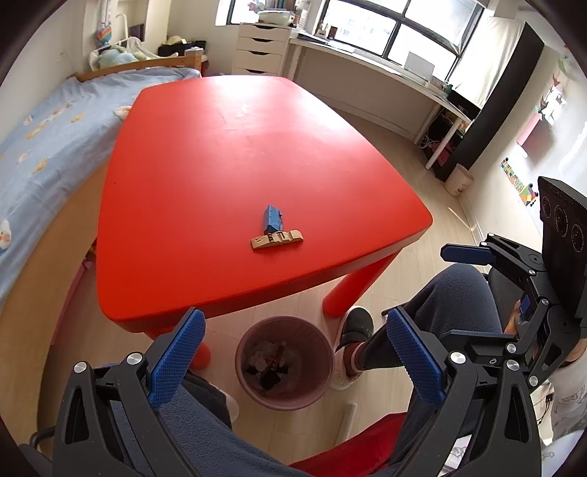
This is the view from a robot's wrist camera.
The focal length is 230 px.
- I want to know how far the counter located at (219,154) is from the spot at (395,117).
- about 209.0 cm
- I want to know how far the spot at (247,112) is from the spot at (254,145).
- about 14.4 cm
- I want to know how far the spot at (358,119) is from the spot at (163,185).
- about 201.5 cm
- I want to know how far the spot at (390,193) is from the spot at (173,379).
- about 39.0 cm
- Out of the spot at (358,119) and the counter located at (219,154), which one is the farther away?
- the spot at (358,119)
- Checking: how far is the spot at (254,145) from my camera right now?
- about 34.8 cm
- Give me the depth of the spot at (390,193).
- about 36.1 cm
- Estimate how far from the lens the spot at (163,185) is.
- about 25.7 cm
